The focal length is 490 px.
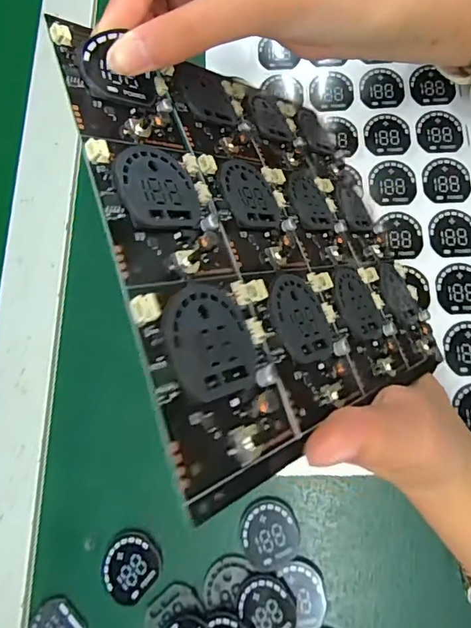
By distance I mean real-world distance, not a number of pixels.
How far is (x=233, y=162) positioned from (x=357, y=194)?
0.373ft

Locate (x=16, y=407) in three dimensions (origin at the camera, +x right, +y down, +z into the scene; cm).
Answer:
(-12.8, 4.2, 34.2)

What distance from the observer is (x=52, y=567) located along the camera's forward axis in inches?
13.37

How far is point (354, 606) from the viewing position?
0.324m

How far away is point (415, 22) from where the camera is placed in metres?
0.194

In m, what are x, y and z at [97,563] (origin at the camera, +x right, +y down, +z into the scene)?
(-0.072, 0.119, 0.338)

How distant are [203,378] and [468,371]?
21.3cm

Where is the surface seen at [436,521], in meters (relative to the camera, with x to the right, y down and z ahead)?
(0.086, 0.076, 0.244)

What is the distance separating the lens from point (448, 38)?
21.1 cm

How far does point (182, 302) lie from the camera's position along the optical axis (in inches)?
5.82

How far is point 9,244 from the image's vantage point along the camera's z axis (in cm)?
33.4

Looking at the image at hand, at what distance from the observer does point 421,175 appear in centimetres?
29.6

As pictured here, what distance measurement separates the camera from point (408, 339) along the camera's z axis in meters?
0.248

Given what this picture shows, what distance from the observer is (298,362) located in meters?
0.177
